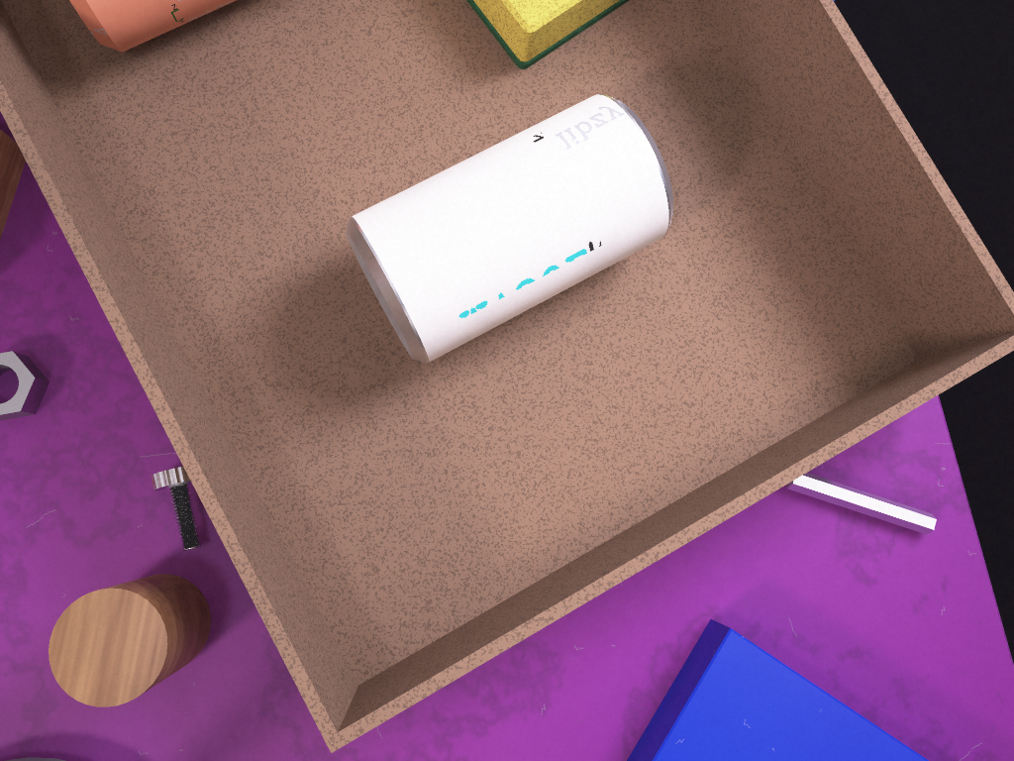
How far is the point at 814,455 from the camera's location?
30.9 cm

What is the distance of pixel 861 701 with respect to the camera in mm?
373

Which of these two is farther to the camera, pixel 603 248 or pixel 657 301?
pixel 657 301

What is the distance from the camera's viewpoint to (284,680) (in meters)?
0.356

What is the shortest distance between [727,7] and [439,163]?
0.500ft

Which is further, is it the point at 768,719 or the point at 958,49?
the point at 958,49

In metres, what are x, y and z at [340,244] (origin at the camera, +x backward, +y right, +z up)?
(-0.380, -0.075, 0.061)

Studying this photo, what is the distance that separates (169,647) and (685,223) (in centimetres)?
27.9

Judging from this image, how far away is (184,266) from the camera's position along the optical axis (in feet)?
1.226

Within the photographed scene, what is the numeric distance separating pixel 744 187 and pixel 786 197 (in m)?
0.021

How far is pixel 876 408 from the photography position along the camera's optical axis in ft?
1.074

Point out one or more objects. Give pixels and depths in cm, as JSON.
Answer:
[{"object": "cylinder", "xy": [128, 638], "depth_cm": 30.0}]

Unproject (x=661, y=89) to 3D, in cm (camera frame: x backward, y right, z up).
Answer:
(-40.2, 7.3, 13.8)

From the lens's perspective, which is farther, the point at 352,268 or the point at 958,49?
the point at 958,49

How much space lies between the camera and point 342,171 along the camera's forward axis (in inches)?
15.15

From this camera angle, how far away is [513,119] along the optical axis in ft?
1.294

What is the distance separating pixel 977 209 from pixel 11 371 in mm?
739

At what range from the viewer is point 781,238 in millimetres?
396
